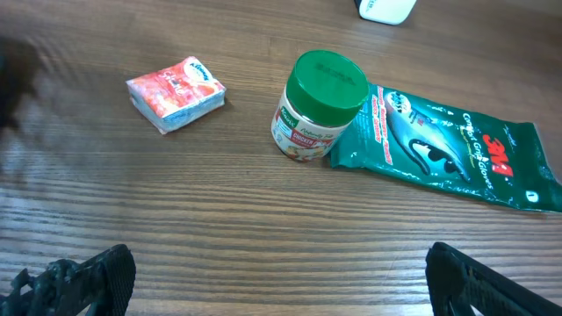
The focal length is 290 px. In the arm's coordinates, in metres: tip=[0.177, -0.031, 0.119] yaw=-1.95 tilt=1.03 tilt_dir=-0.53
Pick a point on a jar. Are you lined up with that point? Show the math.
Jar: pixel (322, 100)
Where the gripper would land if it went straight down: (234, 298)
Gap right in the image ≈ 0.045 m
Gap up in the image ≈ 0.130 m
Image right, in the arm's axes = (cos(yaw), sin(yaw)) = (cos(-1.95), sin(-1.95)) = (-0.370, -0.929)
Image up, in the arm's axes = (-sin(yaw), cos(yaw)) = (0.929, -0.370)
Move = gap right × image right + gap up × image up = 0.045 × (-0.370, -0.929) + 0.130 × (0.929, -0.370) = (0.104, -0.090) m
Goal = tip + move = (0.177, -0.031) + (0.104, -0.090) = (0.281, -0.121) m
Distance to move = √(0.104² + (-0.090)²) = 0.138 m
Lined up (within 0.02 m)? 0.138 ≥ 0.02, so no
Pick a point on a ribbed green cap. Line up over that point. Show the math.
Ribbed green cap: pixel (327, 83)
Where the gripper would land if it went straight down: (234, 298)
Gap right in the image ≈ 0.050 m
Gap up in the image ≈ 0.148 m
Image right, in the arm's axes = (cos(yaw), sin(yaw)) = (cos(-1.95), sin(-1.95)) = (-0.370, -0.929)
Image up, in the arm's axes = (-sin(yaw), cos(yaw)) = (0.929, -0.370)
Move = gap right × image right + gap up × image up = 0.050 × (-0.370, -0.929) + 0.148 × (0.929, -0.370) = (0.119, -0.101) m
Goal = tip + move = (0.177, -0.031) + (0.119, -0.101) = (0.296, -0.132) m
Distance to move = √(0.119² + (-0.101)²) = 0.156 m
Lined up before the move (within 0.02 m)? 0.156 ≥ 0.02, so no
